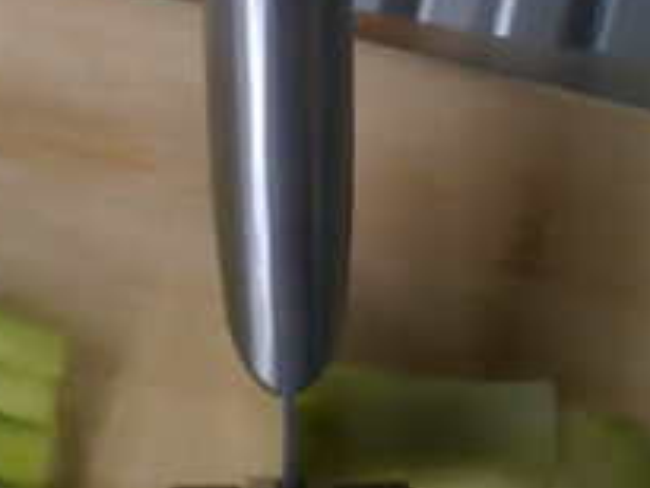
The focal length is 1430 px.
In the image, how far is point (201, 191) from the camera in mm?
292

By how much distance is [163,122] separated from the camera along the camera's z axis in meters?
0.29

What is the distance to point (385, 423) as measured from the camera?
0.934ft

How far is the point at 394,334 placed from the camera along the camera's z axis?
297 millimetres

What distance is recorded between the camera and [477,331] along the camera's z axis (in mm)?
298

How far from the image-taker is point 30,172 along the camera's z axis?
0.949ft

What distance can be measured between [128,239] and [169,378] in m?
0.03

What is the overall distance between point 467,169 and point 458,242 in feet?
0.05

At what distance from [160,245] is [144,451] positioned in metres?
0.04

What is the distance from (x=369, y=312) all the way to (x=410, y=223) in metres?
0.02

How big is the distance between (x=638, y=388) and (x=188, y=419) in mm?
93

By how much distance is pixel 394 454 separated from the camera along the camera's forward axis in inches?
11.05

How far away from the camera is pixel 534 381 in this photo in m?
0.30

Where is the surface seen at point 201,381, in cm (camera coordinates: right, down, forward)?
(-2.5, 2.8, 29.5)

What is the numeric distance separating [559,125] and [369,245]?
4.7cm

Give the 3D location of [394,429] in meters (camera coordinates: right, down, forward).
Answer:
(0.014, 0.036, 0.284)

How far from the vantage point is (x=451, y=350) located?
0.978ft

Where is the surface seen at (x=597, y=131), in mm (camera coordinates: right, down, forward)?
(57, -23, 296)
